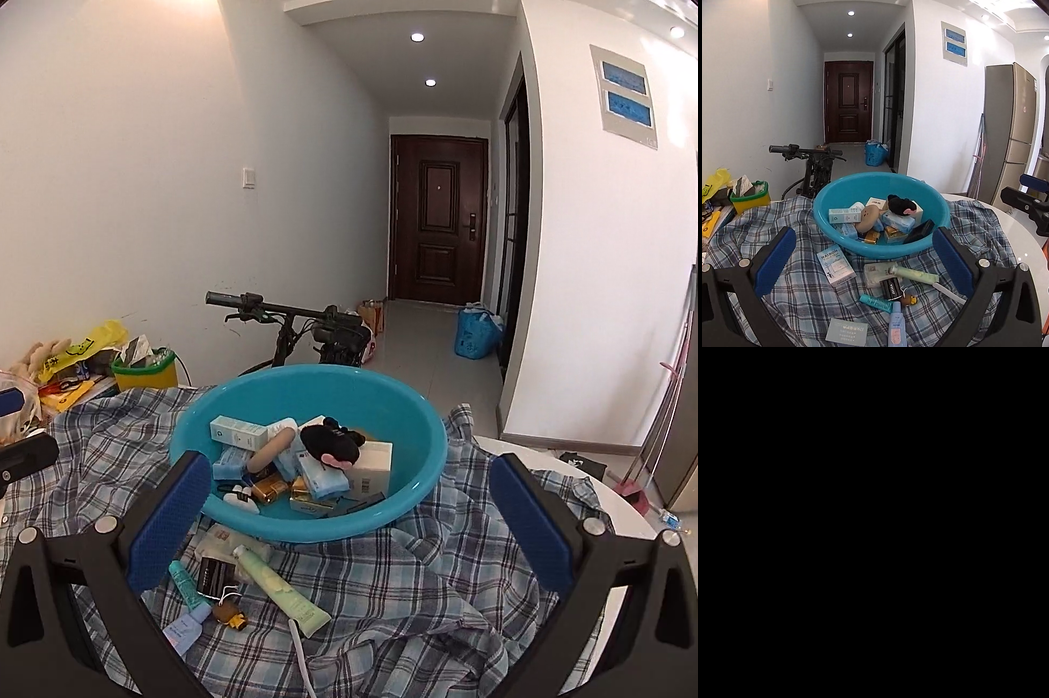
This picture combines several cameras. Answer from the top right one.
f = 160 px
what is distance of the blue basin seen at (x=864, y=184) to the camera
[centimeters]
About 54.7 cm.
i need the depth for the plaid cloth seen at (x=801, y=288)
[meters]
About 0.232 m.
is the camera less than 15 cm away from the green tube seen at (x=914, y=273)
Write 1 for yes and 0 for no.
0
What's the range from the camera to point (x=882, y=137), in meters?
About 3.378 m.
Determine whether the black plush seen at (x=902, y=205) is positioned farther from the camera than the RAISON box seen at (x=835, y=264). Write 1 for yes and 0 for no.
1
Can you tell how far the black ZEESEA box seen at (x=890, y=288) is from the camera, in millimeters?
About 245 mm.
